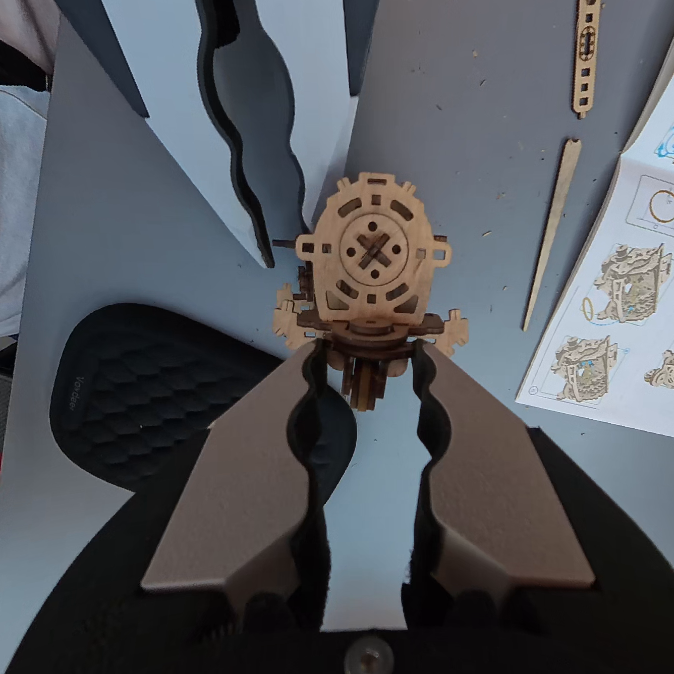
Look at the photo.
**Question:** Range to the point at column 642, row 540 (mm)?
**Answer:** About 60 millimeters from the camera.

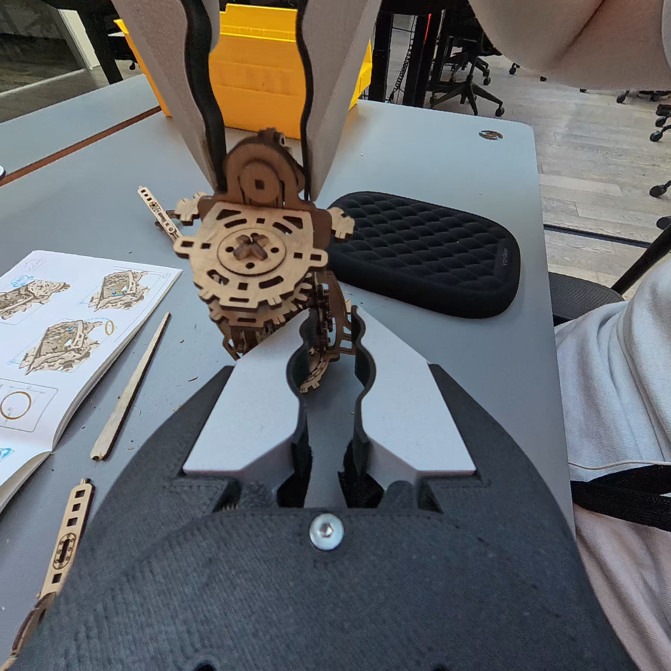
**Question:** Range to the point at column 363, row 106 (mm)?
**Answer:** About 497 millimeters from the camera.

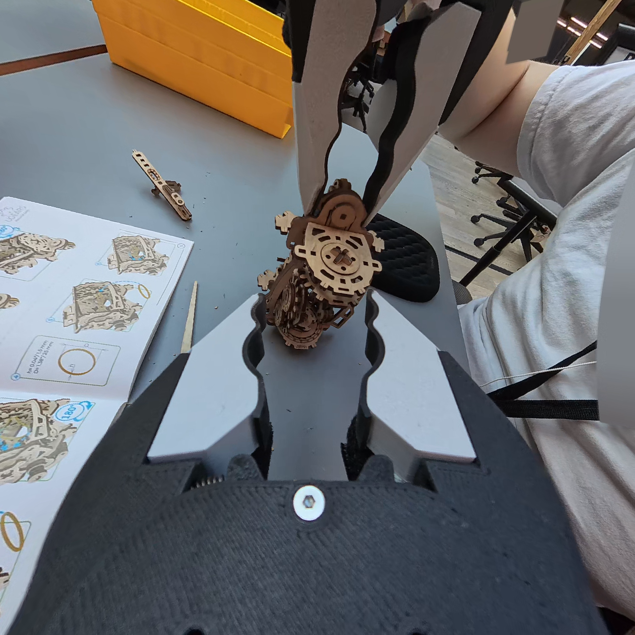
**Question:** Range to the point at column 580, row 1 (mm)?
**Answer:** About 4057 millimeters from the camera.

